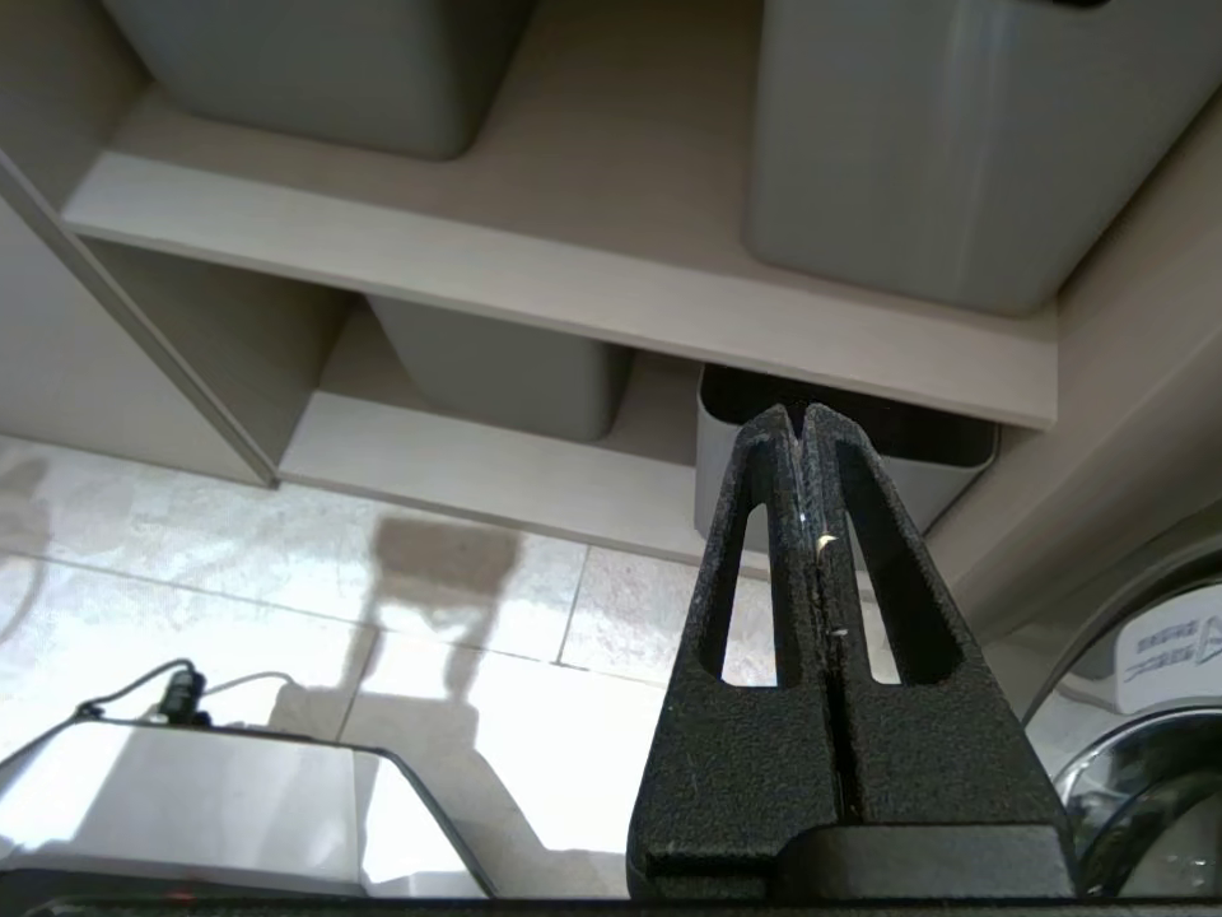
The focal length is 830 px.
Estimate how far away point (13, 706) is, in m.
0.835
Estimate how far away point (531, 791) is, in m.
0.859
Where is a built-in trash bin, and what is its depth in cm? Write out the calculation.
Position in the image: (373, 74)
Edge pixels: (157, 79), (500, 79)
Size in the image = 500 - 157 = 343 px
True size ≈ 23.8 cm
Depth = focal length · true size / size in the image = 830 · 23.8 / 343 = 57.6 cm
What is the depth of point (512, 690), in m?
0.897
